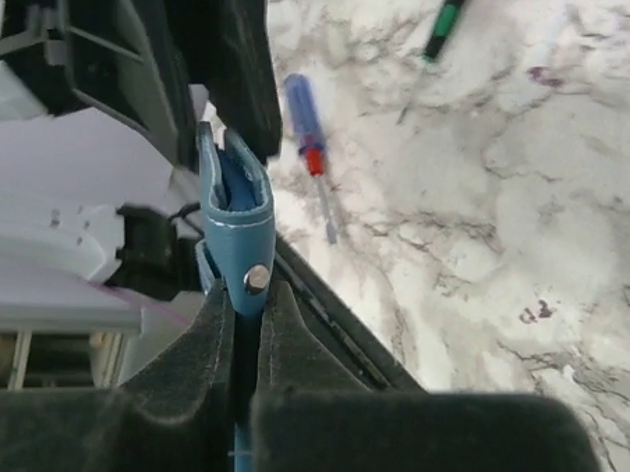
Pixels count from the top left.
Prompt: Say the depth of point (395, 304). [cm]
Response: 40.4 cm.

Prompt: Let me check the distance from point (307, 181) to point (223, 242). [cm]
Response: 41.3 cm.

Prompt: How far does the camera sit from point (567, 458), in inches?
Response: 1.3 in.

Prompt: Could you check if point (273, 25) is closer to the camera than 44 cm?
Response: Nope.

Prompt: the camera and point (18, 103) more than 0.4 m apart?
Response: Nope.

